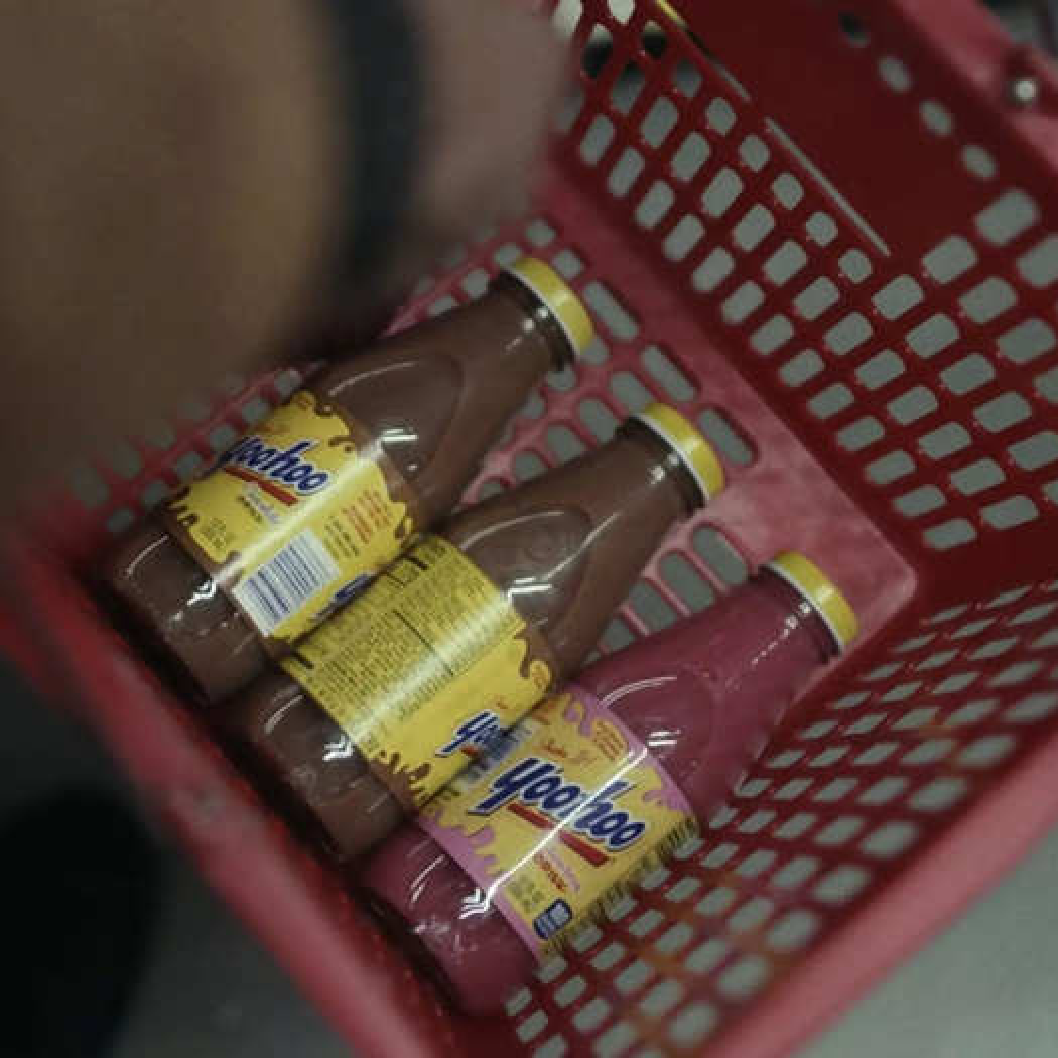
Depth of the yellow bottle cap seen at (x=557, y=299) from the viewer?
63.3 centimeters
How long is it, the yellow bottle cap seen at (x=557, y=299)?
3.9 centimeters
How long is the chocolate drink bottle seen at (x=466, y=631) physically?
18.4 centimeters
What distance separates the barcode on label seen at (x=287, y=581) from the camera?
59.6 centimeters
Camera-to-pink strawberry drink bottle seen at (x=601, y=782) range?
58.4 centimeters
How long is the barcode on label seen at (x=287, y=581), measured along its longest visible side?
3.4 centimeters
